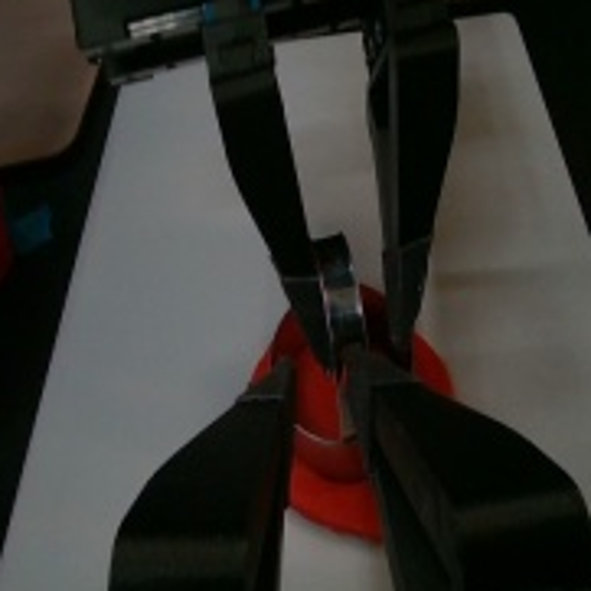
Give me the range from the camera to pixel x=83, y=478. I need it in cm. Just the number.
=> 22.5
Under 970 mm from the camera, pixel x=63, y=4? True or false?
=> True.
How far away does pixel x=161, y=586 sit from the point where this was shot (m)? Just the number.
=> 0.070
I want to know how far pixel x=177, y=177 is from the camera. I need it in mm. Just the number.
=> 302
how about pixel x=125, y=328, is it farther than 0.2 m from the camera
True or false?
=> True.
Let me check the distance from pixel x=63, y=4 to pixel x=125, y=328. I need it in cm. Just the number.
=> 26.5
